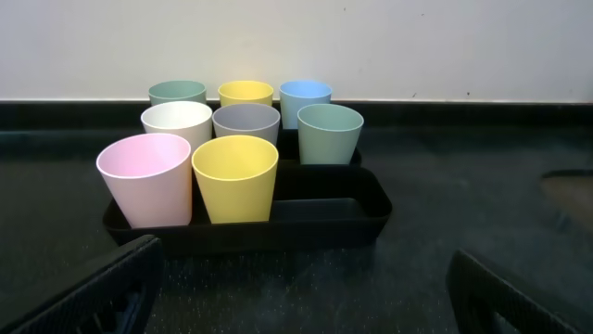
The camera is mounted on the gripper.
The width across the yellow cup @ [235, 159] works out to 6.2 cm.
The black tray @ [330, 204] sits 34.1 cm from the camera.
